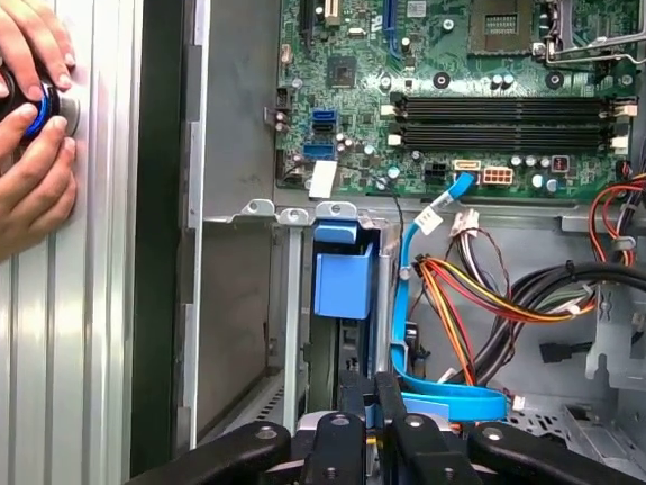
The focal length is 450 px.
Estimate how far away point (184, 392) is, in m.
0.188
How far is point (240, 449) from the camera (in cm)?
9.7
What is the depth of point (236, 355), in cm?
28.1
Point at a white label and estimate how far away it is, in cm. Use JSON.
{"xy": [324, 170], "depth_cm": 27.1}
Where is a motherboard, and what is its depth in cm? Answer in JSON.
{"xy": [426, 69], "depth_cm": 31.4}
